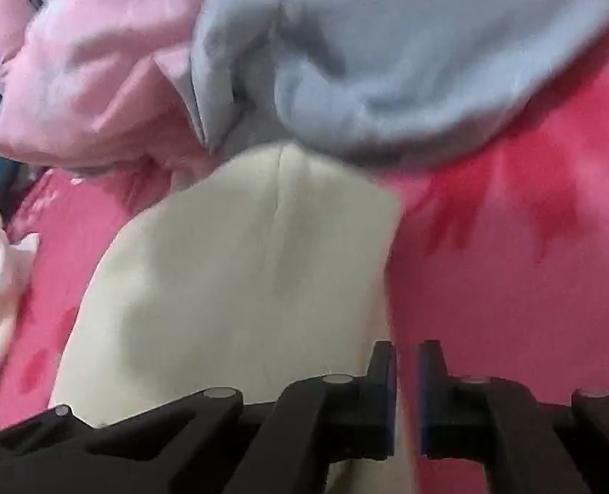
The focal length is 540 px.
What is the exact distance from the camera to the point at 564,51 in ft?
0.663

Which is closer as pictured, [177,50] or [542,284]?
[542,284]

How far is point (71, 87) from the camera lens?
284 mm

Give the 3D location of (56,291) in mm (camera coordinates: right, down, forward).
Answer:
(-264, 48, 531)

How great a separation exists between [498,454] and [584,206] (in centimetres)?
14.0

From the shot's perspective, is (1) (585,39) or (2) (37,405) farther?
(2) (37,405)

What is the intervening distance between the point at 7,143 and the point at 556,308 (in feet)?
1.097

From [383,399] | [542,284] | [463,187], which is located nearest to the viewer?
[383,399]

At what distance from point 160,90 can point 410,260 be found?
0.176 metres

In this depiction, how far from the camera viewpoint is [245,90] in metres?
0.290

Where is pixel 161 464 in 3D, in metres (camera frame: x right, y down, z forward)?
(-0.021, 0.030, 0.070)

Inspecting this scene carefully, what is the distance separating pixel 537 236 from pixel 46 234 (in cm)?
63.1

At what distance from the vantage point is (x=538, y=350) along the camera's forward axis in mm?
169

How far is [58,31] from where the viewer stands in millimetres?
277

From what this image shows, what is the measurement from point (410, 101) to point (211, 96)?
114 mm

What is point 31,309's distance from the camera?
566 millimetres

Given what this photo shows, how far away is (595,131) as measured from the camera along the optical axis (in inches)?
7.52

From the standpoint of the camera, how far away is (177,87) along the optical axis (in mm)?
288

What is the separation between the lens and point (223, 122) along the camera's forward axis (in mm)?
314

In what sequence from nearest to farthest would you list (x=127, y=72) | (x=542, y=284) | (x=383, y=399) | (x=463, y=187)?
(x=383, y=399) → (x=542, y=284) → (x=463, y=187) → (x=127, y=72)

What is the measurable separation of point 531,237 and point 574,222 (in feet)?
0.058

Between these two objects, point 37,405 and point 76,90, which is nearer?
point 76,90

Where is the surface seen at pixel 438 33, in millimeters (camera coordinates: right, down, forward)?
(58, -96, 225)
